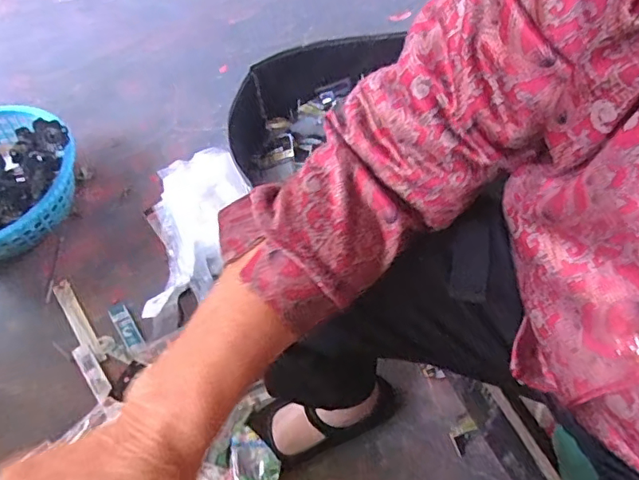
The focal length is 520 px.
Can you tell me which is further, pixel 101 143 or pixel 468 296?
pixel 101 143

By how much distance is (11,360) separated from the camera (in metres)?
0.850

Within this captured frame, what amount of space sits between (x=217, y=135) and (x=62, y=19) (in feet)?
2.067

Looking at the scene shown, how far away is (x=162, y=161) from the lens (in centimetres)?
104.1

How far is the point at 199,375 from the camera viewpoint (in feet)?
0.824

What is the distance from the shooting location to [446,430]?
27.77 inches

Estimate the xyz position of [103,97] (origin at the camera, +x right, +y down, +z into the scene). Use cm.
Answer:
(-48.4, -31.9, 116.3)

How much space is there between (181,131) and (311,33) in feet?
1.313

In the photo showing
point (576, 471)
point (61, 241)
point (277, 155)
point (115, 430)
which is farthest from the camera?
point (61, 241)

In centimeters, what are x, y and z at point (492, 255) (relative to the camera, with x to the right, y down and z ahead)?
(12.5, 1.1, 37.5)

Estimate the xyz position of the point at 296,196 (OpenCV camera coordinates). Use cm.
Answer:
(-1.3, -2.5, 29.9)

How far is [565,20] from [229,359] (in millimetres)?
215

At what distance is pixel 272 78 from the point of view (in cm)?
90.6

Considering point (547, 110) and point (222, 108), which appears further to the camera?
point (222, 108)

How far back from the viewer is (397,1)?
1276 millimetres

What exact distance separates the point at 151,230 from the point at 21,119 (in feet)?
1.124

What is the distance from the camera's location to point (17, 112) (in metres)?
0.988

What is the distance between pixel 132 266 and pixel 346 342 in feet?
2.014

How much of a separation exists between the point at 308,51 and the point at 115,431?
793 millimetres

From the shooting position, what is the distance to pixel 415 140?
27.7 centimetres

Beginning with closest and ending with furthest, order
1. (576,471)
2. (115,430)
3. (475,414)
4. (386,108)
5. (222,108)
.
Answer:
1. (115,430)
2. (386,108)
3. (576,471)
4. (475,414)
5. (222,108)

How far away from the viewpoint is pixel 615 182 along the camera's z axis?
21.3 cm

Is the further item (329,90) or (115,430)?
(329,90)
